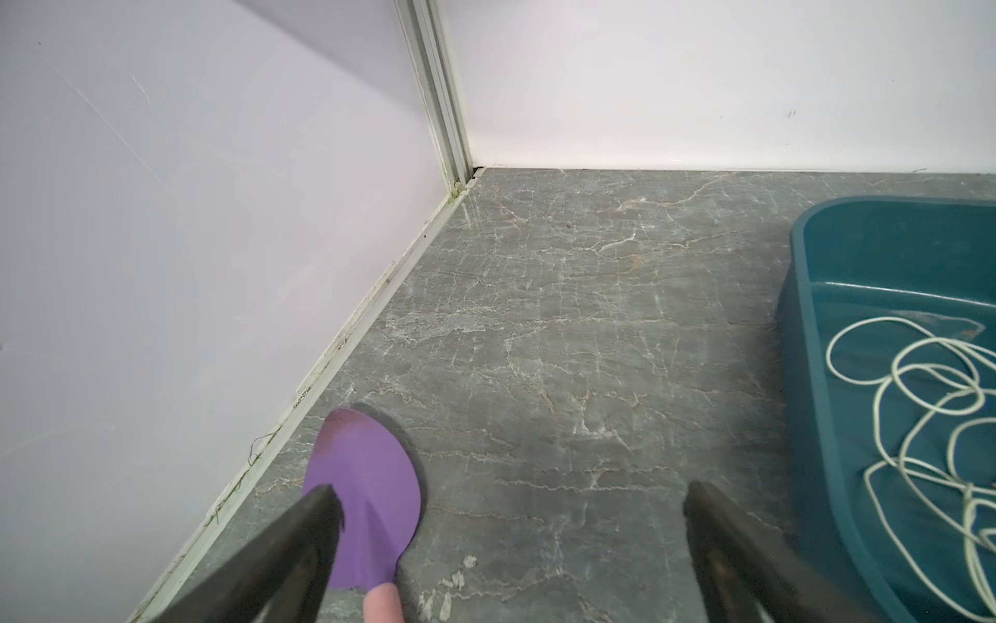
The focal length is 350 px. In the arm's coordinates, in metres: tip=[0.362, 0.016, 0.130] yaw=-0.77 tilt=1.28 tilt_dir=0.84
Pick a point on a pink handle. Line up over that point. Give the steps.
Pink handle: at (382, 602)
Spot straight below the gripper: (538, 598)
Offset right in the picture ≈ -0.076 m
Offset up in the picture ≈ -0.001 m
Picture right, in the arm's axes = (cos(yaw), sin(yaw)) = (cos(-0.77), sin(-0.77)) = (0.718, -0.696)
Picture up, in the arm's axes = (-sin(yaw), cos(yaw)) = (0.696, 0.718)
Move = offset right × picture right + offset up × picture up = -0.076 × (0.718, -0.696) + (-0.001) × (0.696, 0.718) = (-0.055, 0.052) m
New position = tip + move = (0.362, 0.016) + (-0.055, 0.052) = (0.307, 0.068) m
Length of the move = √((-0.055)² + 0.052²) = 0.076 m
Lined up to begin with (within 0.02 m)? 0.076 ≥ 0.02, so no
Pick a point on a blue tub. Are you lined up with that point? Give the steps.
Blue tub: at (887, 256)
Spot straight below the gripper: (538, 598)
Offset right in the picture ≈ 0.251 m
Offset up in the picture ≈ 0.155 m
Picture right, in the arm's axes = (cos(yaw), sin(yaw)) = (cos(-0.77), sin(-0.77)) = (0.718, -0.696)
Picture up, in the arm's axes = (-sin(yaw), cos(yaw)) = (0.696, 0.718)
Move = offset right × picture right + offset up × picture up = 0.251 × (0.718, -0.696) + 0.155 × (0.696, 0.718) = (0.288, -0.063) m
New position = tip + move = (0.362, 0.016) + (0.288, -0.063) = (0.650, -0.047) m
Length of the move = √(0.288² + (-0.063)²) = 0.295 m
Lined up (within 0.02 m)? 0.295 ≥ 0.02, so no
